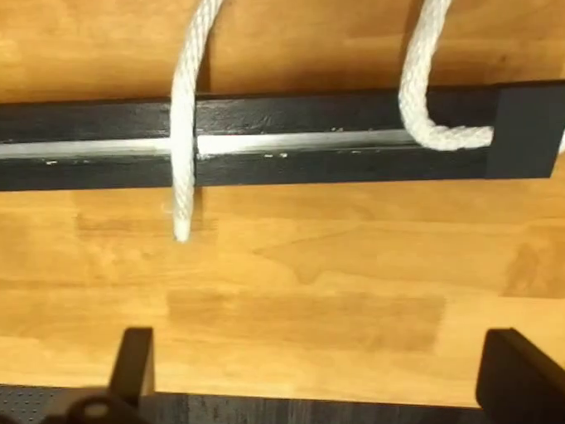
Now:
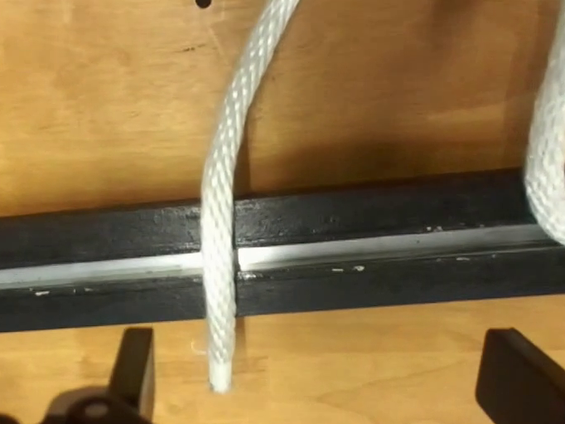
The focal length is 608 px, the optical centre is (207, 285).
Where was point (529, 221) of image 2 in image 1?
[401, 127]
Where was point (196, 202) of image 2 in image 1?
[167, 100]
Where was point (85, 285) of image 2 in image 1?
[84, 158]
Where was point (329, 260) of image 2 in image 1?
[262, 148]
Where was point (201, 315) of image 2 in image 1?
[169, 184]
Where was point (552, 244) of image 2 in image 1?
[417, 144]
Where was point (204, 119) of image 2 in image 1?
[176, 31]
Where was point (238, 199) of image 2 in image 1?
[198, 100]
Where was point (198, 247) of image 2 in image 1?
[168, 134]
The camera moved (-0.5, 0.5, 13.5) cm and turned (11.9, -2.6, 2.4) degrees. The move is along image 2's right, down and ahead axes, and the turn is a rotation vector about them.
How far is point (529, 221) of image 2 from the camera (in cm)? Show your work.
In image 1: (401, 127)
Lens distortion: small
Corrected for the turn = (401, 127) rotated by (-11.9, 2.6, -2.4) degrees = (421, 247)
Shift in x = 421 - 529 = -108 px
Pixels from centre = 421 - 207 = 214 px
Depth = (focal length · move right - pixels from centre · move ahead) / shift = (608 · (-0.5) - 214 · 13.5) / (-108) = (-304 - 2889) / (-108) = -3193 / (-108) = 29.6 cm
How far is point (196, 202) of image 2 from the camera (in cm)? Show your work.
In image 1: (167, 100)
Lens distortion: small
Corrected for the turn = (167, 100) rotated by (-11.9, 2.6, -2.4) degrees = (191, 233)
Shift in y = 233 - 202 = 31 px
Pixels from centre = 233 - 285 = -52 px
Depth = (focal length · move down - pixels from centre · move ahead) / shift = (608 · 0.5 - (-52) · 13.5) / 31 = (304 - (-702)) / 31 = 1006 / 31 = 32.5 cm
